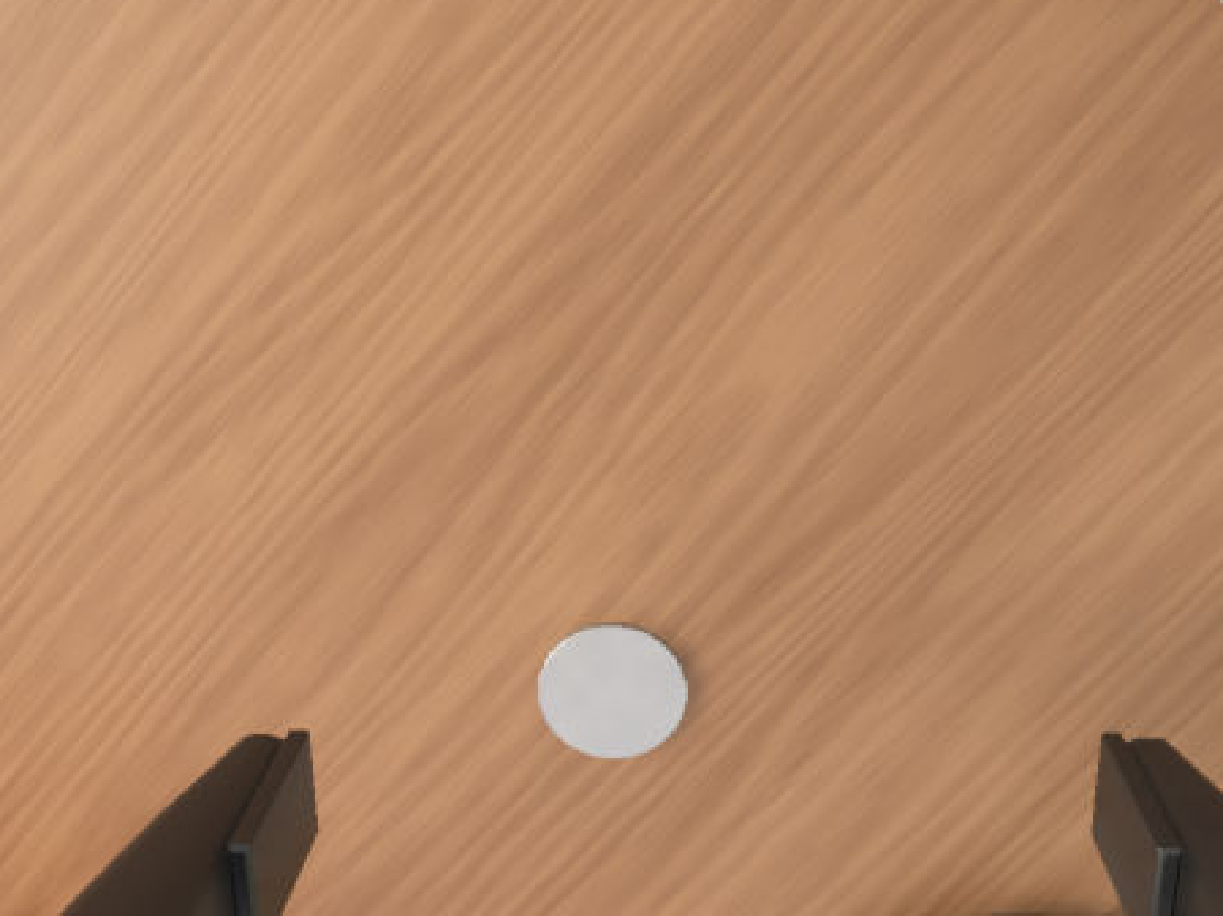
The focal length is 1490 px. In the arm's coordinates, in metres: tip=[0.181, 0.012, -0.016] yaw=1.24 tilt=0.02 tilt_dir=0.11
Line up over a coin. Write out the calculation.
Coin: at (612, 689)
Going straight down, the gripper lands at: (702, 548)
Error right in the image ≈ -0.014 m
Error up in the image ≈ -0.024 m
Image right, in the arm's axes = (cos(yaw), sin(yaw)) = (cos(1.24), sin(1.24)) = (0.325, 0.946)
Image up, in the arm's axes = (-sin(yaw), cos(yaw)) = (-0.946, 0.325)
Move = error right * image right + error up * image up = -0.014 * (0.325, 0.946) + (-0.024) * (-0.946, 0.325) = (0.018, -0.021) m
New position = tip + move = (0.181, 0.012) + (0.018, -0.021) = (0.199, -0.009) m
Distance to move = sqrt(0.018^2 + (-0.021)^2) = 0.028 m
Lined up before the move (within 0.02 m)? 0.028 >= 0.02, so no
